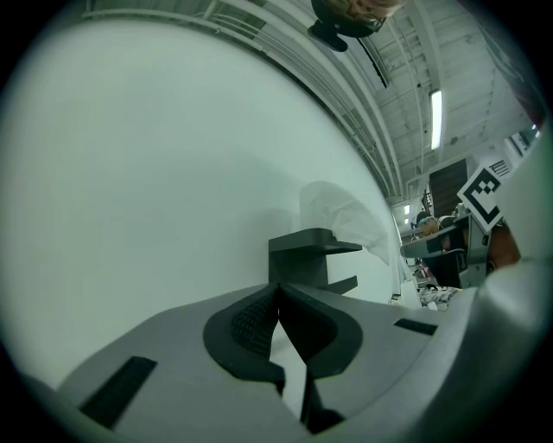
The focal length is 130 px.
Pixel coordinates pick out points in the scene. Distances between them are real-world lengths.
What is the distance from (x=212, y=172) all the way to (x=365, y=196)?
3.518ft

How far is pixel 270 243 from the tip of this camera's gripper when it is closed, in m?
0.105

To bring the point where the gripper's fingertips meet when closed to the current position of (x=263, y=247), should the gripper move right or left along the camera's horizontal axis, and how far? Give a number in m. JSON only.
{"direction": "left", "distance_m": 0.028}

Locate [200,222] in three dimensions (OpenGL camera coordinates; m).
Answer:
(-0.102, -0.005, -0.160)

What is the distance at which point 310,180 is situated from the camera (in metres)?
0.365

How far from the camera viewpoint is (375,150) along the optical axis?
5.635 ft

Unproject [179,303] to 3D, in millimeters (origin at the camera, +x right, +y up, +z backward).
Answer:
(-114, -99, -116)

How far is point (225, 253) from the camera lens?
170 millimetres

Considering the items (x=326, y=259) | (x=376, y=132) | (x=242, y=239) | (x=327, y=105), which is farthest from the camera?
(x=376, y=132)

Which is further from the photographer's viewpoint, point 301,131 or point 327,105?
point 327,105

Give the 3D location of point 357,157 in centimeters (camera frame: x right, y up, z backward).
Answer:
(95.7, 72.4, -132.1)

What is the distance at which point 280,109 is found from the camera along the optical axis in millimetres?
420

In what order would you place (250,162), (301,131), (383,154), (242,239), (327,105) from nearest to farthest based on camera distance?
1. (242,239)
2. (250,162)
3. (301,131)
4. (327,105)
5. (383,154)

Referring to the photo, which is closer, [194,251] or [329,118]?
[194,251]

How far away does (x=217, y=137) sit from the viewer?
0.208 meters

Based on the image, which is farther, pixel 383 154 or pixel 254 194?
pixel 383 154

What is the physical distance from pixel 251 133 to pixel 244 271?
0.945 feet

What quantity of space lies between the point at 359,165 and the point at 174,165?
4.940 ft

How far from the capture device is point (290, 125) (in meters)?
0.418

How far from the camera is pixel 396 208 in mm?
3366

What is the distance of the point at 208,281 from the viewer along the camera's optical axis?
0.478ft

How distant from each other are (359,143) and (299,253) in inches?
81.65

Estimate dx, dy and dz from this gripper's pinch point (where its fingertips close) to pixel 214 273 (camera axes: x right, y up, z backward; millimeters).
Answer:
(-88, -18, -43)

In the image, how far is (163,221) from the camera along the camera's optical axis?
0.131 metres

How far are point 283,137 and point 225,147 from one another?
21.1cm

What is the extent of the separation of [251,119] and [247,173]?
0.584 ft

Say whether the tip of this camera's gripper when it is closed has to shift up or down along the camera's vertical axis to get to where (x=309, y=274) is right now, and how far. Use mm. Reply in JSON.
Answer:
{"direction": "down", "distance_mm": 59}
